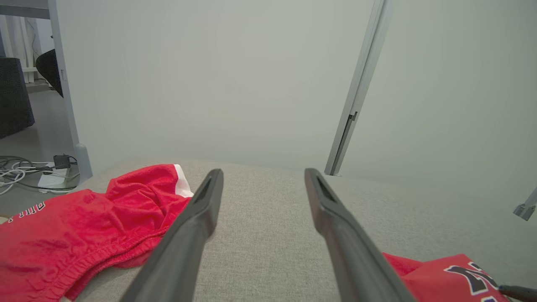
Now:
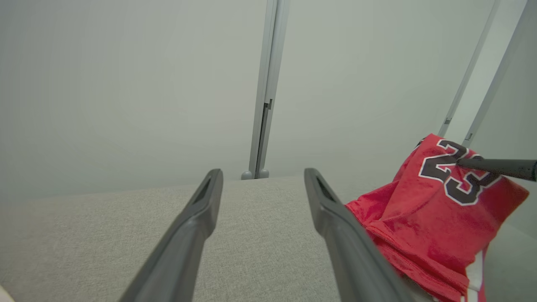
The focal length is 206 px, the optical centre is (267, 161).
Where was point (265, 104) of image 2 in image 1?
[350, 115]
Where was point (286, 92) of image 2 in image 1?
[371, 107]
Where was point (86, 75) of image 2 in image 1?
[224, 82]
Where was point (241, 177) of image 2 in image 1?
hidden
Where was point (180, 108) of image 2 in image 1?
[280, 111]
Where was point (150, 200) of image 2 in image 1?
[260, 171]
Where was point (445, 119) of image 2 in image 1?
out of view
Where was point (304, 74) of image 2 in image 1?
[392, 91]
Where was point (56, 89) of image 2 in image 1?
[204, 89]
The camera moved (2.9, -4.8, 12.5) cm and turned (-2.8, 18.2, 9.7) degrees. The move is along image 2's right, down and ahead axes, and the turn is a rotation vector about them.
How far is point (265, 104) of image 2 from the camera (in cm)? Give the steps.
Match in image 1: (350, 115)
Lens distortion: small
With the camera's turn undone = (350, 115) rotated by (2.8, -18.2, -9.7) degrees = (272, 100)
Disparity in x = 272 - 265 = 7 px, too small to triangulate
Depth ~ 67.7 cm
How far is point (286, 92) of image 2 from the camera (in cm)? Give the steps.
Match in image 1: (371, 107)
Lens distortion: small
With the camera's turn undone = (371, 107) rotated by (2.8, -18.2, -9.7) degrees = (289, 91)
Disparity in x = 289 - 286 = 3 px, too small to triangulate
Depth ~ 68.4 cm
